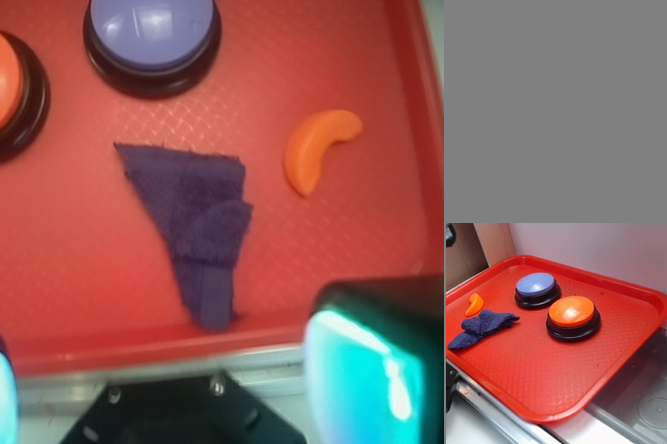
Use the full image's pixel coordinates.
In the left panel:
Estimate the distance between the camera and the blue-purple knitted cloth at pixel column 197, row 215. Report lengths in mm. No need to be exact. It's 239 millimeters away.
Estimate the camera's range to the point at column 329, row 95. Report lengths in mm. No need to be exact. It's 270 millimeters away.
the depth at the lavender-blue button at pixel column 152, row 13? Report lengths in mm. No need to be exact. 218 millimeters.
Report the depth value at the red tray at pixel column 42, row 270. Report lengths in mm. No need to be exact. The camera is 242 millimeters from the red tray at pixel column 42, row 270.
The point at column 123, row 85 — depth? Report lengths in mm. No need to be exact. Close to 239 millimeters.
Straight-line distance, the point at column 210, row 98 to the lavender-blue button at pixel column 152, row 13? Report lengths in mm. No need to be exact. It comes to 65 millimeters.
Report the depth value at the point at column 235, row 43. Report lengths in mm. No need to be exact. I'd say 262 millimeters.
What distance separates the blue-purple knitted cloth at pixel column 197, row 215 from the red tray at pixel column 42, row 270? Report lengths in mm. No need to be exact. Approximately 106 millimeters.
